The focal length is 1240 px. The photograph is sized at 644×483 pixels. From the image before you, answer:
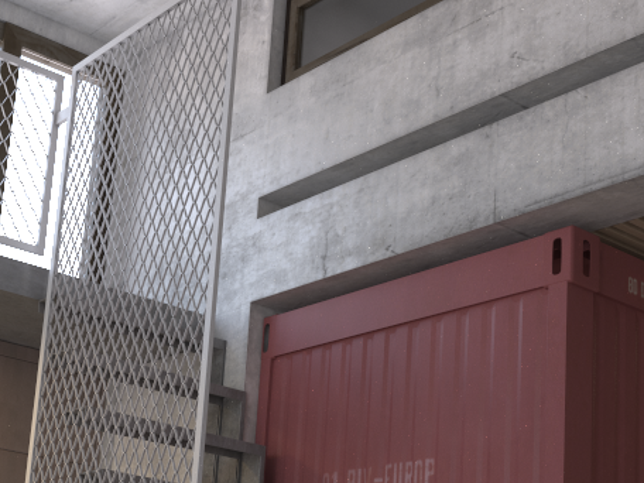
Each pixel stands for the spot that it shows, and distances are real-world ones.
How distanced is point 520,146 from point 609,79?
1.45 feet

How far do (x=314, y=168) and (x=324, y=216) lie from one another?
0.29m

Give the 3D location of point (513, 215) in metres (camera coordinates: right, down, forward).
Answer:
(0.75, -0.09, 4.98)

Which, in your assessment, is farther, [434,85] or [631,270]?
[434,85]

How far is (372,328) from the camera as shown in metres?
5.58

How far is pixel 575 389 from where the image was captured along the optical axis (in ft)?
15.4

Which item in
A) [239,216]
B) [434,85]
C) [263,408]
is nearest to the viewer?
[434,85]

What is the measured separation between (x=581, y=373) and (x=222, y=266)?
234cm

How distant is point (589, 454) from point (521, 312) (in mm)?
634

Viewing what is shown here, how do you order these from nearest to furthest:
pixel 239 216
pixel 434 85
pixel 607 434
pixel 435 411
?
pixel 607 434 → pixel 435 411 → pixel 434 85 → pixel 239 216

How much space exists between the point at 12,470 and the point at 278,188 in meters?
2.04

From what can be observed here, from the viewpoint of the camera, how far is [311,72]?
6.34m

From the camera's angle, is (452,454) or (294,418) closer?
(452,454)

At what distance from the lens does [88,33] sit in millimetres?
7602

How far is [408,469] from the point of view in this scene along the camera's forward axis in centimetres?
519

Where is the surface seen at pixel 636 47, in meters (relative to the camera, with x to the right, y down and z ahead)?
(1.17, -0.71, 4.84)

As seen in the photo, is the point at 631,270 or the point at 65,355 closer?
the point at 631,270

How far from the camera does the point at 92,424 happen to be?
5105 mm

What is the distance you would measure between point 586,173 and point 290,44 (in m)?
2.38

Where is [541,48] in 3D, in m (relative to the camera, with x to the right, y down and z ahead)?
(0.87, -0.75, 5.13)

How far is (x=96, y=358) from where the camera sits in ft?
17.1

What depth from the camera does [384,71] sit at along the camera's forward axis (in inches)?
231

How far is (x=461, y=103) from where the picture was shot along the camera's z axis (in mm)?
5408
